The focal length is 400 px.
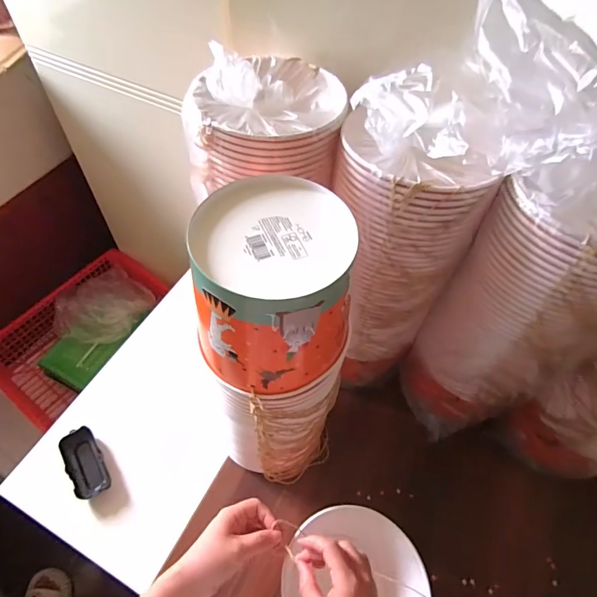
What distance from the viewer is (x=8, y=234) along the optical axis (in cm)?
100.3

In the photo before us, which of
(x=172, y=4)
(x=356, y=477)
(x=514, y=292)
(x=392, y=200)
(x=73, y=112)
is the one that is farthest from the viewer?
(x=172, y=4)

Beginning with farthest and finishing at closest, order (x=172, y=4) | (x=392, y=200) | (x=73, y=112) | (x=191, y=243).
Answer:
(x=172, y=4)
(x=73, y=112)
(x=392, y=200)
(x=191, y=243)

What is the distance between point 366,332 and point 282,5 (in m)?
0.478

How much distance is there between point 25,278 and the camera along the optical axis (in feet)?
3.554

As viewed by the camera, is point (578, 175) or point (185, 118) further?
point (185, 118)

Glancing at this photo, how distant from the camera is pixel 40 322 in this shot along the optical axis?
1083mm

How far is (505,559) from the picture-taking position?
0.578 metres

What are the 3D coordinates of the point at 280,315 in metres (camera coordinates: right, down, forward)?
(-0.014, 0.013, 0.289)

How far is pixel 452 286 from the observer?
0.487 meters

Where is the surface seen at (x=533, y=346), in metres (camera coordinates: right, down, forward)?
(0.252, 0.053, 0.443)

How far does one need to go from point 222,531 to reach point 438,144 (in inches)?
16.77

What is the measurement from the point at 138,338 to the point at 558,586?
2.557 feet

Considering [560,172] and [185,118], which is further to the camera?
[185,118]

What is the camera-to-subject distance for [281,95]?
423mm

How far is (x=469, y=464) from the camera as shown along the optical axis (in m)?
0.644

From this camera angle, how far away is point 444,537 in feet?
1.951

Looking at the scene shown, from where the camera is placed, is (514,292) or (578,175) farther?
(514,292)

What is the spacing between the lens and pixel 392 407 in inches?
26.50

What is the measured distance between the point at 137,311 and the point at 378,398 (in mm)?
706

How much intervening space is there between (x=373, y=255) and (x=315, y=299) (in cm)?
17.0

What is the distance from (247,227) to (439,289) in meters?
0.271

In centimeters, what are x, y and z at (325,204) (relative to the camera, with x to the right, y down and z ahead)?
(2.2, -7.8, 34.0)
